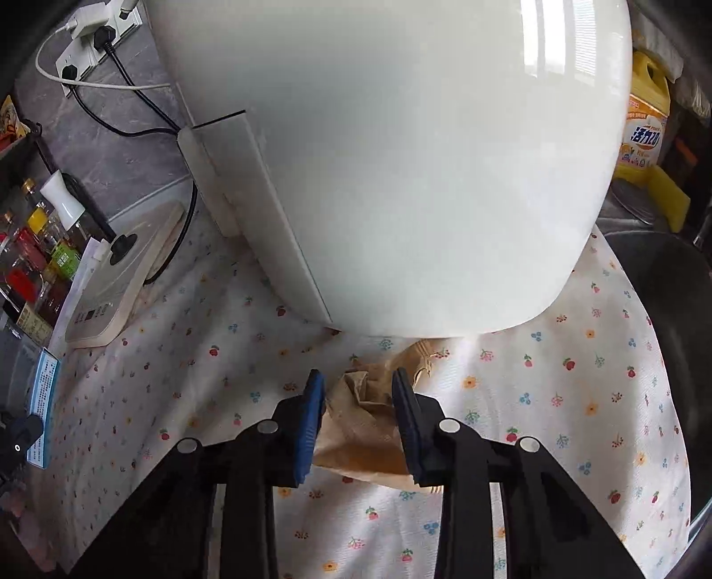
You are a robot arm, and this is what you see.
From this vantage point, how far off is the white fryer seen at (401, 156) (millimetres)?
64 mm
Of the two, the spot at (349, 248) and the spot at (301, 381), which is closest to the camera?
the spot at (349, 248)
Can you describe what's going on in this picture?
A black two-fingered gripper is positioned around a crumpled piece of brown paper on a counter covered with a patterned cloth. A large, glossy white rounded appliance or container fills the upper middle. Bottles and a power outlet with plugged-in cords are on the left, and a dark sink and a yellow bottle are on the right.
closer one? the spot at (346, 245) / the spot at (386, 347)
the spot at (346, 245)
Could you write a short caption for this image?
A robotic gripper reaches for crumpled brown paper on a kitchen counter.
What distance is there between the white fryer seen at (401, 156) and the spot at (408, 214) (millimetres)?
20 mm
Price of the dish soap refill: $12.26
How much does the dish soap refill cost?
$12.26
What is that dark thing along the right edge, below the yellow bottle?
A sink
